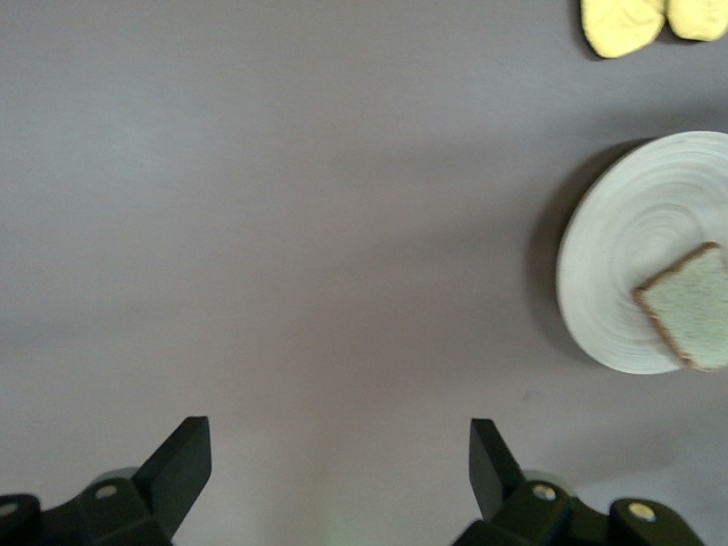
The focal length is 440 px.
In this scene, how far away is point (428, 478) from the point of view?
61.2 cm

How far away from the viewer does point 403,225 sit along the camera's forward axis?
0.504 meters

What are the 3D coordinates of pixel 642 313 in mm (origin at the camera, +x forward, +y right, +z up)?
(576, 361, -47)

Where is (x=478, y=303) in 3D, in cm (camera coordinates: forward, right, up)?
(54.7, 13.7, -3.1)

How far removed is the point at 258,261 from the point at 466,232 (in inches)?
9.51

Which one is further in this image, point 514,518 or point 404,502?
point 404,502

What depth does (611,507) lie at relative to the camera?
0.100 metres

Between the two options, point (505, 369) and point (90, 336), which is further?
point (505, 369)

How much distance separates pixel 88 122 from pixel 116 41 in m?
0.081

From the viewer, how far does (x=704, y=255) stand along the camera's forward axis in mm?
542

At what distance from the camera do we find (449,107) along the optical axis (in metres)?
0.475

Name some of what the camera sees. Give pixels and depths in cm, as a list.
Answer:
- plate (626, 250): 54.5 cm

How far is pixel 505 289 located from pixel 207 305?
0.356 metres

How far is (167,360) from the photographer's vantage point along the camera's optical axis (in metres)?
0.507

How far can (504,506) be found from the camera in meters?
0.102

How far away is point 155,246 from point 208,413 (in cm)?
21.2

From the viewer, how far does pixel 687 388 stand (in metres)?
0.638

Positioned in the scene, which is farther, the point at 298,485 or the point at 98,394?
the point at 298,485
